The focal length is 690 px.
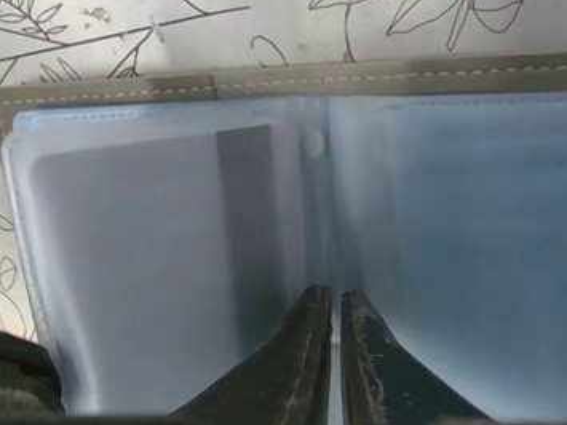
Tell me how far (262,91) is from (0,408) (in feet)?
0.261

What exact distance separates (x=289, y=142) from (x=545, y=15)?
57 millimetres

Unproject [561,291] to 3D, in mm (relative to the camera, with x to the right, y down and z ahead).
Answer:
(55, 16, 131)

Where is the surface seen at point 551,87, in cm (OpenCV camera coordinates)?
(5.1, -2.4, 12.7)

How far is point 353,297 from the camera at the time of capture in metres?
0.141

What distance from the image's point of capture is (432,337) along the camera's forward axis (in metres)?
0.144

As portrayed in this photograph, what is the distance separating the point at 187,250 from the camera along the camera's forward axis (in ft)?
0.450

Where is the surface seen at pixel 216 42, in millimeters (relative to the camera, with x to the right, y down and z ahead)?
(-14, -37, 153)

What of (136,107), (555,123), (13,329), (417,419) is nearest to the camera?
(417,419)

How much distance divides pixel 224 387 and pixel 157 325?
4.3 cm

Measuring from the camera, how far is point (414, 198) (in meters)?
0.139

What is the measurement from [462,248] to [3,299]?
5.07 inches

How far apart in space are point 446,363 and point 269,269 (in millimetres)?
43

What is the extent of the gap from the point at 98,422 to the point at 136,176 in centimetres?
10.0

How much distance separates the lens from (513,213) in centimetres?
13.2

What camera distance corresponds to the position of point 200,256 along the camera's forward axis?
139 mm

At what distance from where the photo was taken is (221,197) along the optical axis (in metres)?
0.142

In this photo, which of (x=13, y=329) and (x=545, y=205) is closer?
(x=545, y=205)

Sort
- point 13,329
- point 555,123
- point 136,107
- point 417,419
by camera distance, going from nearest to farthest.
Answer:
point 417,419
point 555,123
point 136,107
point 13,329

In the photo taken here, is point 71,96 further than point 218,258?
Yes

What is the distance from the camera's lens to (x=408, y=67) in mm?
137

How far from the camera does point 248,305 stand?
14.6cm

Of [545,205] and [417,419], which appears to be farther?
[545,205]
